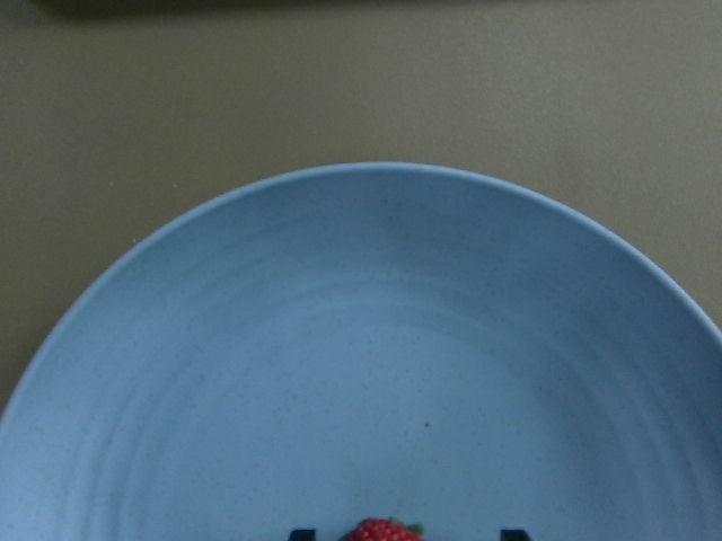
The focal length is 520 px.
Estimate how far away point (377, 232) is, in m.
0.166
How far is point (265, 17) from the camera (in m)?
0.202
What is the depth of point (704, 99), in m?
0.186
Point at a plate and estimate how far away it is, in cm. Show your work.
Location: (342, 344)
Endpoints: (361, 163), (361, 517)
Size in the image = 517 − 163 = 354 px
True size ≈ 10.9 cm
Depth = focal length × true size ÷ size in the image = 520 × 10.9 ÷ 354 = 16.0 cm
